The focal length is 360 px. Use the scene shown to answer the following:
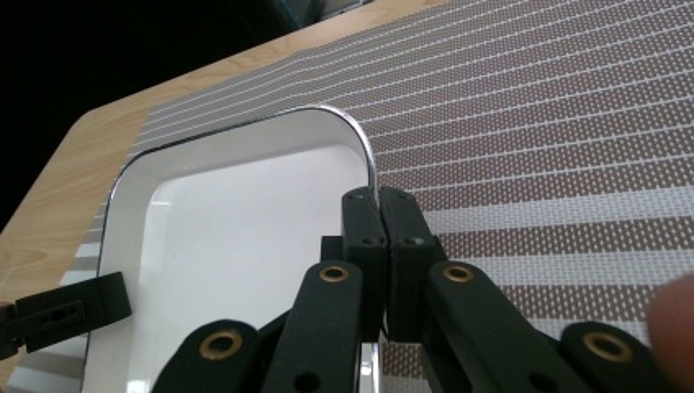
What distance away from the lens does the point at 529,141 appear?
0.511ft

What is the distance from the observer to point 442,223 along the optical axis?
0.15 m

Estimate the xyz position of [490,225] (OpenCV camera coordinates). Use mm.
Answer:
(59, 12, 146)

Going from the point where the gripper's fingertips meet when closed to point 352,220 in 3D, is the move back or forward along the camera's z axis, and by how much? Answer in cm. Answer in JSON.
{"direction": "back", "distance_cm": 2.3}

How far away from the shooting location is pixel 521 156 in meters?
0.15

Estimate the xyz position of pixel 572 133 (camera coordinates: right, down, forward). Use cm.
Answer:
(9.5, -2.6, 14.9)

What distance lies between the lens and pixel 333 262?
74 mm

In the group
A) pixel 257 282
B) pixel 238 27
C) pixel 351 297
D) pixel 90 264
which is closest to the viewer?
pixel 351 297

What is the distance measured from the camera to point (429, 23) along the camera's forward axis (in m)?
0.23

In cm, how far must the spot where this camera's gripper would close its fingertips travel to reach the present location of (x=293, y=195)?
7.1

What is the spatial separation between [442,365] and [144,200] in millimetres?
192

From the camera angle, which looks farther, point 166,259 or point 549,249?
point 166,259

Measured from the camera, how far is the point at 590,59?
162 mm

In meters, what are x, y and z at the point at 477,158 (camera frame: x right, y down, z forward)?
(0.060, -0.018, 0.164)

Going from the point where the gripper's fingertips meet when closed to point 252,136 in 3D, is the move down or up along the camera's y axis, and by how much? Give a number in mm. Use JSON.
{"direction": "up", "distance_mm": 37}

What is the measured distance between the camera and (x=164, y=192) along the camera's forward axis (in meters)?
0.21

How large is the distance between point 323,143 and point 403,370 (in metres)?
0.11

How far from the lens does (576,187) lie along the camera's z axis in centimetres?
13.7

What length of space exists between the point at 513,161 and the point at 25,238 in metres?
0.43

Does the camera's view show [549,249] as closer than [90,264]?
Yes

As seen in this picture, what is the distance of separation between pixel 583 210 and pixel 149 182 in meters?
0.21

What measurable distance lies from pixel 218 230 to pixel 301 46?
0.17 meters

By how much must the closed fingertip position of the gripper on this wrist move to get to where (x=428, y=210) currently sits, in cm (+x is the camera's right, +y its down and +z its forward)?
(2.8, 0.0, 5.0)

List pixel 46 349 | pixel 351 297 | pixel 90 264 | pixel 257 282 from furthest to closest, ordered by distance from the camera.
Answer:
pixel 90 264 → pixel 46 349 → pixel 257 282 → pixel 351 297

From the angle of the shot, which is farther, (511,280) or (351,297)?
(511,280)

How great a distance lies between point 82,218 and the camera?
0.31 meters

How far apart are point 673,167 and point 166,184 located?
23.7 centimetres
